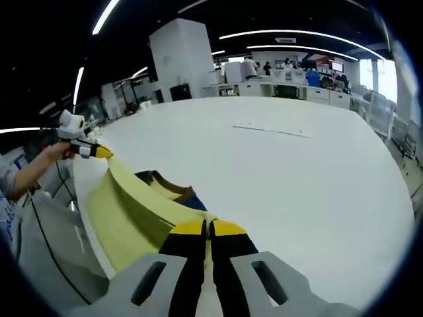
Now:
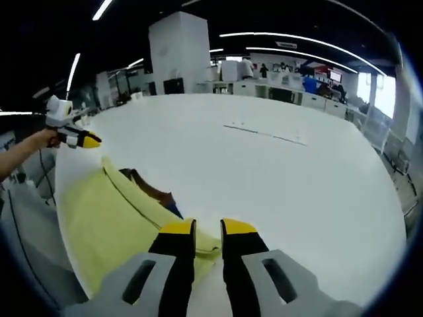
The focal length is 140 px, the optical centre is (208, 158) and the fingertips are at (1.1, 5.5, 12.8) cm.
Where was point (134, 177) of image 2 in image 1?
[156, 177]
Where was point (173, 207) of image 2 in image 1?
[194, 198]
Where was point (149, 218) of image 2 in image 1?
[164, 217]
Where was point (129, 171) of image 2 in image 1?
[151, 172]
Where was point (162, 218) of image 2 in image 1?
[178, 216]
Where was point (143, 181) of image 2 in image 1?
[164, 180]
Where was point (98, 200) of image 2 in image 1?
[117, 202]
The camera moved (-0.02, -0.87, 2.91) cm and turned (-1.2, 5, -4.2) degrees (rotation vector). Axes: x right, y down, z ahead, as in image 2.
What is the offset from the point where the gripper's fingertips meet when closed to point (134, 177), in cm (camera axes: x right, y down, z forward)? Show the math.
In image 1: (156, 177)
Lens distortion: too large to triangulate
Depth ≈ 26.9 cm
Right of the camera ≈ -15.9 cm
Down from the camera ≈ 4.0 cm
From the fingertips = (right, down, depth) − fingertips = (-15.9, 4.0, 26.9) − (1.1, 5.5, 12.8) = (-17.0, -1.5, 14.1) cm
Between the fingers? no
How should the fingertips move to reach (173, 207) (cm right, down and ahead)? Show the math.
In image 1: (194, 198)
Lens distortion: too large to triangulate
Depth ≈ 20.3 cm
Right of the camera ≈ -5.5 cm
Down from the camera ≈ 7.5 cm
From the fingertips = (right, down, depth) − fingertips = (-5.5, 7.5, 20.3) − (1.1, 5.5, 12.8) = (-6.6, 2.0, 7.5) cm
Between the fingers? no
